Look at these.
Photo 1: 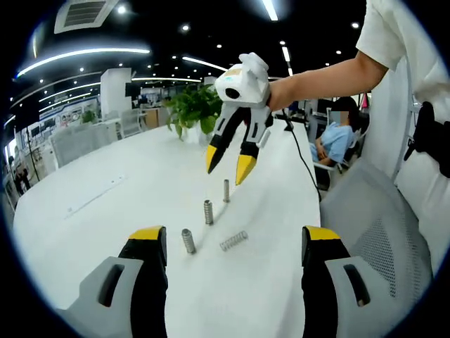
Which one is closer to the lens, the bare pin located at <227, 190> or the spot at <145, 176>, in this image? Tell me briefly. The bare pin located at <227, 190> is nearer.
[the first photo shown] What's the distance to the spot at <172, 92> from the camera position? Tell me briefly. It's roughly 554.6 cm from the lens.
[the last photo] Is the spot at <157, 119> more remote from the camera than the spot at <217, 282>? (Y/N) Y
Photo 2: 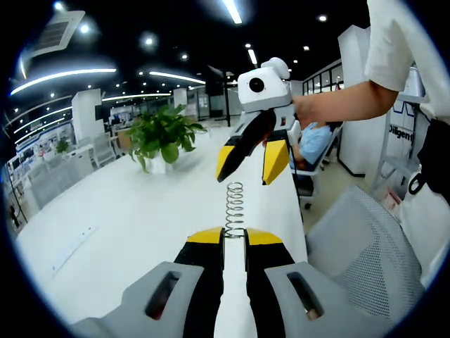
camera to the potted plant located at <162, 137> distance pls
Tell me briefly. The camera is 54.9 cm from the potted plant located at <162, 137>.
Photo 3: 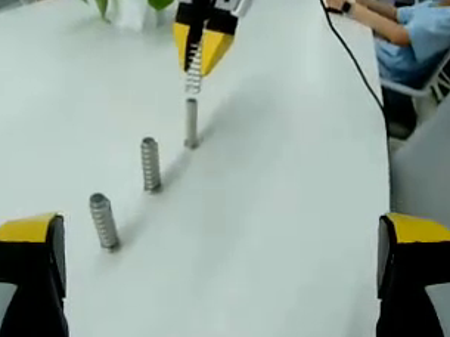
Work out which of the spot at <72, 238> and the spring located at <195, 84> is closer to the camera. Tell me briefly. The spot at <72, 238> is nearer the lens.
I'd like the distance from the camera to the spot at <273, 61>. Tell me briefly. I'd say 58.1 cm.
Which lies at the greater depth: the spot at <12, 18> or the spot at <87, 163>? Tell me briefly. It would be the spot at <12, 18>.
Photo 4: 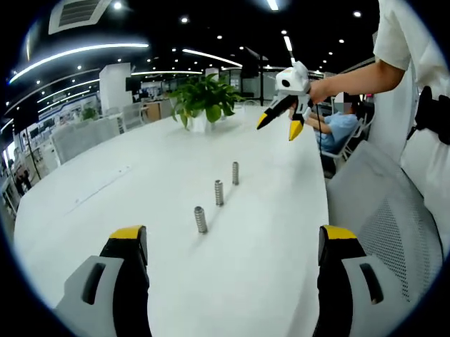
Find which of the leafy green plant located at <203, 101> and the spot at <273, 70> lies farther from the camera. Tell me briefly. the spot at <273, 70>
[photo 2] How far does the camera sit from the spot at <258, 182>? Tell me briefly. Depth: 54.7 cm.
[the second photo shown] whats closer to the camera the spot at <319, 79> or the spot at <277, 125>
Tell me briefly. It's the spot at <277, 125>.
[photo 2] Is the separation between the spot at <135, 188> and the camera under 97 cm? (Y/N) Y
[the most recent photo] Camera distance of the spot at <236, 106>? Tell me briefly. It's 166.8 cm away.
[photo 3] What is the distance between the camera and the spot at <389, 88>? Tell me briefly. Estimated at 94.8 cm.
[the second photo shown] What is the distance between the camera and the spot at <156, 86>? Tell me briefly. Depth: 513.9 cm.
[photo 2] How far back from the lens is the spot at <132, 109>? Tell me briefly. That's 508.6 cm.
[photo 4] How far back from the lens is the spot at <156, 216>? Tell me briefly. 27.5 cm or so.
